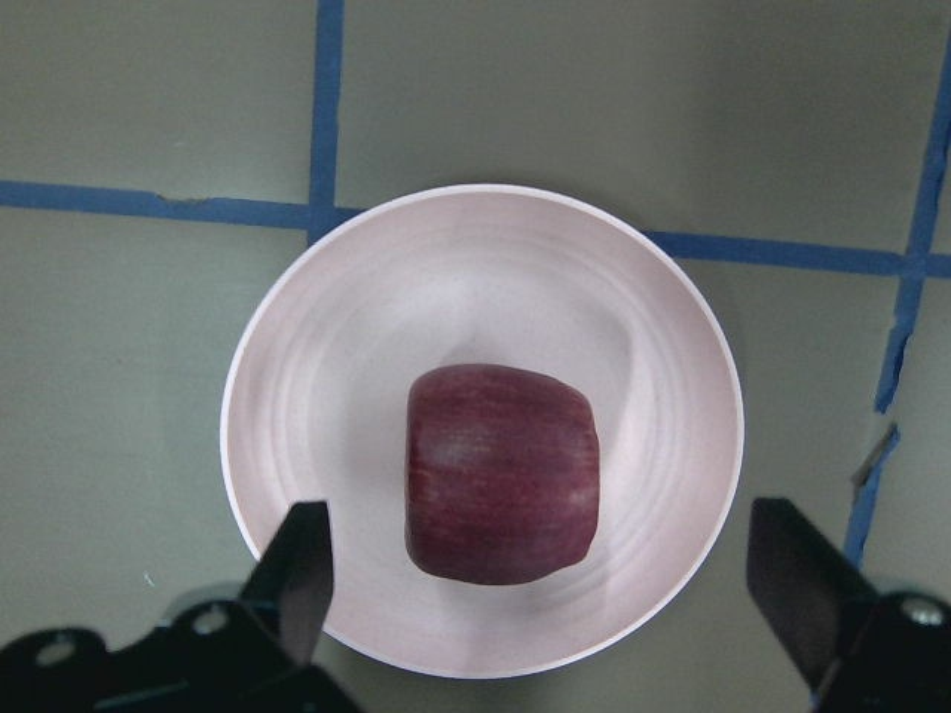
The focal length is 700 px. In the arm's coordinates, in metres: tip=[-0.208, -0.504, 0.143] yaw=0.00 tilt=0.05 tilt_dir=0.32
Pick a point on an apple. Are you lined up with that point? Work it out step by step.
Apple: pixel (502, 476)
Where the gripper would land: (521, 447)
Gap right in the image ≈ -0.006 m
Gap up in the image ≈ -0.008 m
Image right, in the arm's axes = (cos(yaw), sin(yaw)) = (cos(0.00), sin(0.00)) = (1.000, 0.000)
Image up, in the arm's axes = (-sin(yaw), cos(yaw)) = (0.000, 1.000)
Move = gap right · image right + gap up · image up = -0.006 · (1.000, 0.000) + (-0.008) · (0.000, 1.000) = (-0.006, -0.008) m
Goal = tip + move = (-0.208, -0.504) + (-0.006, -0.008) = (-0.214, -0.512) m
Distance to move = √((-0.006)² + (-0.008)²) = 0.010 m
Lined up (within 0.02 m)? 0.010 < 0.02, so yes
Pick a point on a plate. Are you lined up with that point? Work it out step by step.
Plate: pixel (513, 275)
Where the gripper would land: (521, 447)
Gap right in the image ≈ 0.002 m
Gap up in the image ≈ 0.047 m
Image right, in the arm's axes = (cos(yaw), sin(yaw)) = (cos(0.00), sin(0.00)) = (1.000, 0.000)
Image up, in the arm's axes = (-sin(yaw), cos(yaw)) = (0.000, 1.000)
Move = gap right · image right + gap up · image up = 0.002 · (1.000, 0.000) + 0.047 · (0.000, 1.000) = (0.002, 0.047) m
Goal = tip + move = (-0.208, -0.504) + (0.002, 0.047) = (-0.206, -0.457) m
Distance to move = √(0.002² + 0.047²) = 0.047 m
Lined up (within 0.02 m)? 0.047 ≥ 0.02, so no
